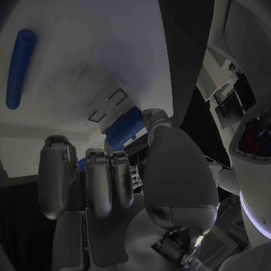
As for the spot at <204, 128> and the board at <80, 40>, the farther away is the spot at <204, 128>.
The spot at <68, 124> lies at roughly 5 inches from the camera.
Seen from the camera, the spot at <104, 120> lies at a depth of 5 inches.
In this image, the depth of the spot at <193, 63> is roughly 5 inches.
